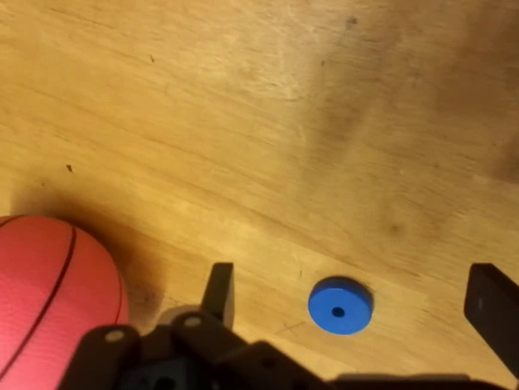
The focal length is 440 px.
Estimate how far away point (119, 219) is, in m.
0.285
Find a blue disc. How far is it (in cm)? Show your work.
Pixel: (351, 308)
Endpoints: (308, 299), (372, 312)
Apparent size = sqrt((372 - 308)^2 + (312 - 299)^2) = 65 px
Real size ≈ 3.8 cm
Depth = focal length * real size / apparent size = 440 * 3.8 / 65 = 25.7 cm
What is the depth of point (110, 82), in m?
0.238
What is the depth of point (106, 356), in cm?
9.8
